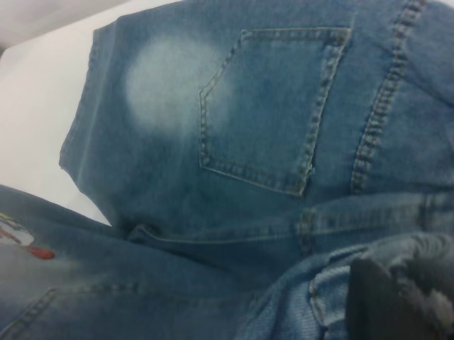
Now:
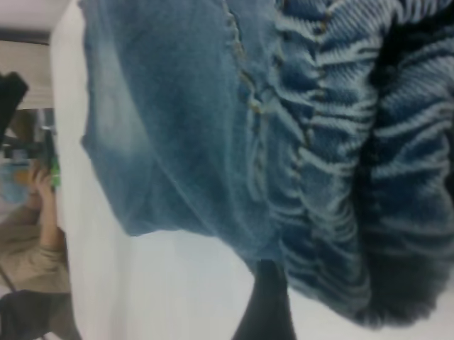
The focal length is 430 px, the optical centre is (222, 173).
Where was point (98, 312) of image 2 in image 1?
out of view
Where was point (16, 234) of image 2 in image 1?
out of view
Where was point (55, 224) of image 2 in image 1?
out of view
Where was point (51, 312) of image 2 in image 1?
out of view
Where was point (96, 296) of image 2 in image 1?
out of view
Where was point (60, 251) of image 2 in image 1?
out of view
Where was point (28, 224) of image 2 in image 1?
out of view
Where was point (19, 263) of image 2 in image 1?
out of view
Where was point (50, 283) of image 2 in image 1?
out of view
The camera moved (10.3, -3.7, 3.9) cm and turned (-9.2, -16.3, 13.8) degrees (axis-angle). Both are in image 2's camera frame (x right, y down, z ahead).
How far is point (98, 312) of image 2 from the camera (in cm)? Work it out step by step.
In image 1: out of view, so can't triangulate
Depth ~ 69.5 cm
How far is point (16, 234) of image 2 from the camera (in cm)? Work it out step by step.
In image 1: out of view, so can't triangulate
Depth ~ 195.6 cm
